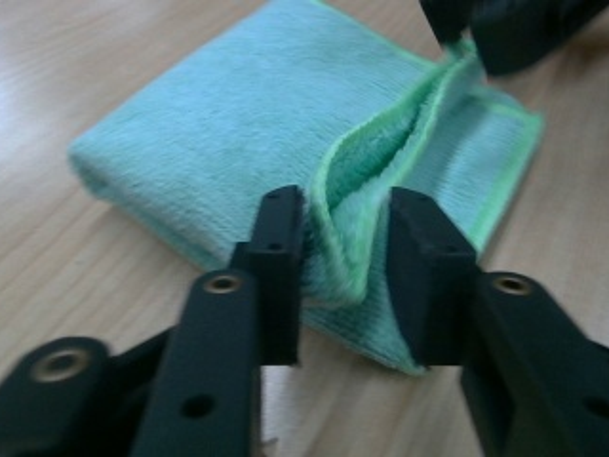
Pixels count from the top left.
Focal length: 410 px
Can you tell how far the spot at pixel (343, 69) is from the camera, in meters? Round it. 0.15 meters
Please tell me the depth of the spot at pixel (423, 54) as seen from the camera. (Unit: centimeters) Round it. 20 centimeters
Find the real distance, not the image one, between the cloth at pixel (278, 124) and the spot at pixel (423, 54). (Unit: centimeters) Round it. 11 centimeters
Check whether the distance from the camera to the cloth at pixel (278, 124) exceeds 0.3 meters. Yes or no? No
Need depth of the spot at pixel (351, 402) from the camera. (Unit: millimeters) 115 millimeters
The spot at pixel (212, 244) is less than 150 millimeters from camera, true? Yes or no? Yes
